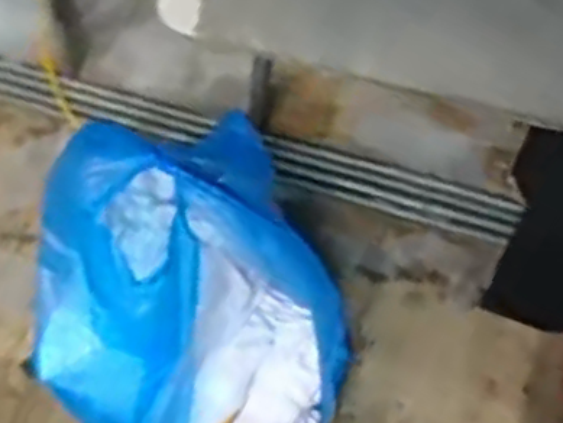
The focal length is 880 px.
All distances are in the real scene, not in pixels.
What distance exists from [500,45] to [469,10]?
0.041 meters

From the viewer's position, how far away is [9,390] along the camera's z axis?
1.485 m

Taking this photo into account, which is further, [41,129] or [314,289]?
[41,129]

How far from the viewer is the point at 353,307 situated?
1.536 metres

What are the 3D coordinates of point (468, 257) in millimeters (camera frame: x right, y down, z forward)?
(326, 79, 1518)

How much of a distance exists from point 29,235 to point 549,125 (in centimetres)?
109.4

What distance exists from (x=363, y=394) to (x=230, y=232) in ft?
1.604

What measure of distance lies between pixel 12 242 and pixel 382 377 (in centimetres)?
70.3

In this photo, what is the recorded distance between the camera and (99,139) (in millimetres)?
1214

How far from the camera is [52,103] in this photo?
5.454ft

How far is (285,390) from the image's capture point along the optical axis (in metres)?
1.455

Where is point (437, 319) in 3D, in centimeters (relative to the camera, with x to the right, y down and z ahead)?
(27.0, 18.6, 150.5)

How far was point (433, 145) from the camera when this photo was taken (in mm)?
1535

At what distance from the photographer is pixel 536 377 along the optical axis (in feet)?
4.771

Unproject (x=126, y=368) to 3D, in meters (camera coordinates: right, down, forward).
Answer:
(-0.230, 0.235, 1.324)

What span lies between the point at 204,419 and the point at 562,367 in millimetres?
603

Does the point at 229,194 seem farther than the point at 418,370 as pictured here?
No

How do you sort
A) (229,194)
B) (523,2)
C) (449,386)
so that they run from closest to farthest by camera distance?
(523,2), (229,194), (449,386)

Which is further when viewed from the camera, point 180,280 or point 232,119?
point 232,119

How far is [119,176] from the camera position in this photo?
1144mm

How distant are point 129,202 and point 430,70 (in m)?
0.723

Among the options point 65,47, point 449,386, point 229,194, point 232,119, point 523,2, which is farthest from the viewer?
point 65,47

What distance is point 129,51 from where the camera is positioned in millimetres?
1626
